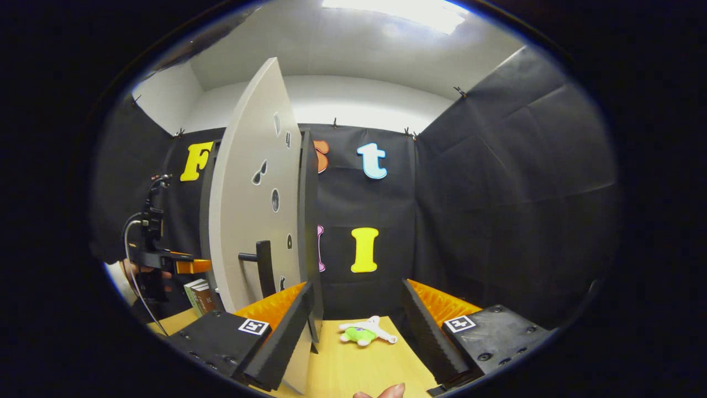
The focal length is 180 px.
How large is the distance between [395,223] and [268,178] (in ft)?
3.02

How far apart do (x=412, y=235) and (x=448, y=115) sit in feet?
2.81

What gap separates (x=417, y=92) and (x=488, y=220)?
1.81 metres

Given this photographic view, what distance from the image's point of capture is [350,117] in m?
1.18

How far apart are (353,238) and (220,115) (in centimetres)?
137.3

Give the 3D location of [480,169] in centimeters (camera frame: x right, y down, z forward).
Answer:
(53.1, -15.9, 59.9)

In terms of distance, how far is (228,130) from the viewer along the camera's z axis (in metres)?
0.14

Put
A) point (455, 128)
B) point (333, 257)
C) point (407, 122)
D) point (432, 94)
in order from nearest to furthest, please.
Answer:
point (455, 128) → point (333, 257) → point (407, 122) → point (432, 94)

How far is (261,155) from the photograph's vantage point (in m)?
0.22

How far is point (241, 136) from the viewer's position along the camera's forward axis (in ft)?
0.52

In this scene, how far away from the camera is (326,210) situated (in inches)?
38.49

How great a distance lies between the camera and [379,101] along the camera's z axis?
1.34 m

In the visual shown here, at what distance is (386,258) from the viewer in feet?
3.34

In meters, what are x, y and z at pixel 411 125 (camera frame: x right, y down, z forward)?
(0.491, -0.753, 1.322)

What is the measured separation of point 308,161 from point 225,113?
3.462 ft

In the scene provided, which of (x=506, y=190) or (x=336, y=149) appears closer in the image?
(x=506, y=190)

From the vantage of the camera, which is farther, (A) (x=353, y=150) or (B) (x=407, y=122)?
(B) (x=407, y=122)

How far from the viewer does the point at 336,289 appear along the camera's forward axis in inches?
36.04

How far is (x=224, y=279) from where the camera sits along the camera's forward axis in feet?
0.39

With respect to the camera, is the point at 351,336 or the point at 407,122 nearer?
the point at 351,336

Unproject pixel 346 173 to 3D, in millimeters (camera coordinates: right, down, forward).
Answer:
(-48, -198, 1040)

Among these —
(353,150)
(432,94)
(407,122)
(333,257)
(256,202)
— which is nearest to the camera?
(256,202)

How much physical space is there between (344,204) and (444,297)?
3.029 ft
